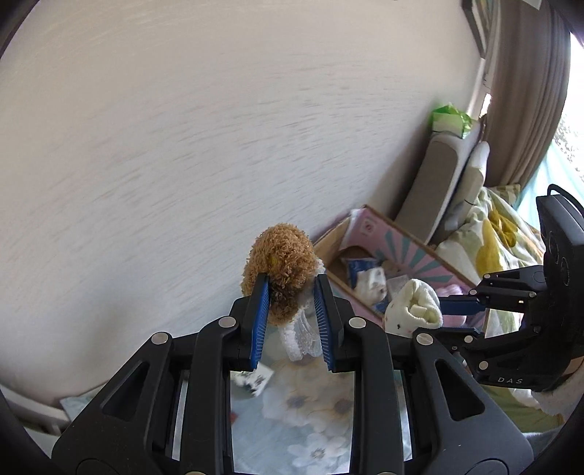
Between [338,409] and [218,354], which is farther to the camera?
[338,409]

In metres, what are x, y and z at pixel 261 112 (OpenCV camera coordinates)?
(-0.023, -0.095, 0.164)

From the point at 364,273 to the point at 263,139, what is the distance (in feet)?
0.873

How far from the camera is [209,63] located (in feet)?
0.365

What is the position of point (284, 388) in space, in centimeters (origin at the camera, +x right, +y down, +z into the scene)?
(-0.8, 21.9, 25.2)

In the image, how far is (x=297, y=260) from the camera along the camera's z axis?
0.386 ft

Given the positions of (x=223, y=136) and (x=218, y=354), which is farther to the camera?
(x=223, y=136)

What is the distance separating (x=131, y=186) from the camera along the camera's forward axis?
0.124 metres

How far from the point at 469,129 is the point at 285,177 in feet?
1.930

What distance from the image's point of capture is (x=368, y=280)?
0.330 m

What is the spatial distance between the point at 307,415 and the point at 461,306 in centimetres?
23.6

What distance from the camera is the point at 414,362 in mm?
58

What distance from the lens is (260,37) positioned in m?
0.119

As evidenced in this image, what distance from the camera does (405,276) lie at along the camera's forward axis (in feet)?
1.177

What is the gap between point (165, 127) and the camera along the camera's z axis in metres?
0.120

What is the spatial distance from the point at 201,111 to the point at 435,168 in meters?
0.563

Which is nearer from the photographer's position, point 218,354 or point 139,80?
point 218,354

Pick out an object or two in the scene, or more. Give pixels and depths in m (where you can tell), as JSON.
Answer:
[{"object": "pink box", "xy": [405, 251], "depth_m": 0.363}, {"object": "yellow-patterned blanket", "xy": [503, 234]}]
